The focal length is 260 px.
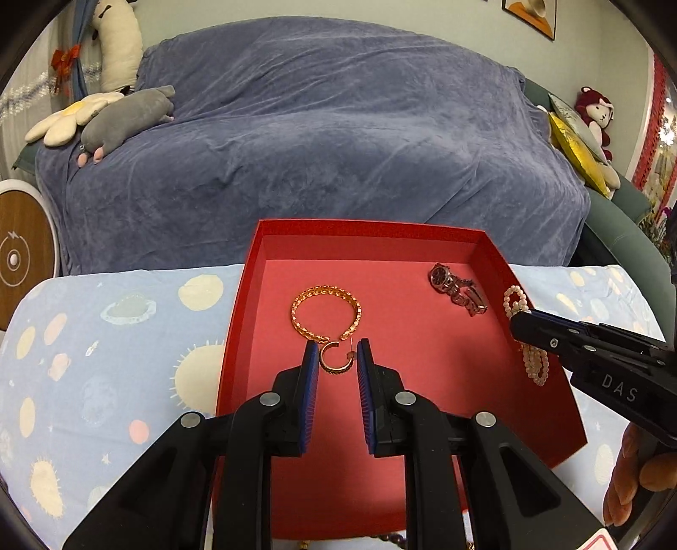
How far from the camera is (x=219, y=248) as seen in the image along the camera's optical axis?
70.3 centimetres

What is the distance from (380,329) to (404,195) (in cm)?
54.2

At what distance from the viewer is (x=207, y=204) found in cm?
62.5

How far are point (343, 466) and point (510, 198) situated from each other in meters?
0.871

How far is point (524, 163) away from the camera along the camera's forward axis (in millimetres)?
706

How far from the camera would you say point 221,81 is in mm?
770

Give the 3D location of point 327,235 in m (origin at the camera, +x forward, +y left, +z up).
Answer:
(0.251, 0.012, 0.048)

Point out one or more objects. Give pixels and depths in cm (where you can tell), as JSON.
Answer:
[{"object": "blue-grey cover", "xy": [330, 140], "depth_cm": 60.2}, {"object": "pearl bracelet", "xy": [534, 364]}, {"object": "dark metal watch", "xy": [459, 290], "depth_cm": 24.6}, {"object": "dark bead bracelet", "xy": [394, 537]}, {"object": "gold hoop earring", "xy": [334, 360]}, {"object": "red tray", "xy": [237, 334], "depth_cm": 16.2}]

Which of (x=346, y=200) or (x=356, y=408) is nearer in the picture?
(x=356, y=408)

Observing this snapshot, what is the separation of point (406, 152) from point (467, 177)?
8.00 inches

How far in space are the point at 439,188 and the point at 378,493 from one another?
714mm

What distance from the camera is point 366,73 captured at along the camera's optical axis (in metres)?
0.776

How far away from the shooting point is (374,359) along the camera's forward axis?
0.200 m

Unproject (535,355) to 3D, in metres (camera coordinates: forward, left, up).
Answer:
(0.139, -0.134, -0.048)

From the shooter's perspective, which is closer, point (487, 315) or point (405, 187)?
point (487, 315)

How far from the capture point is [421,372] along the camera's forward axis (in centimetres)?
19.3

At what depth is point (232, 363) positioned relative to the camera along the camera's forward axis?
0.148 meters

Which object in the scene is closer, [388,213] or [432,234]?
[432,234]
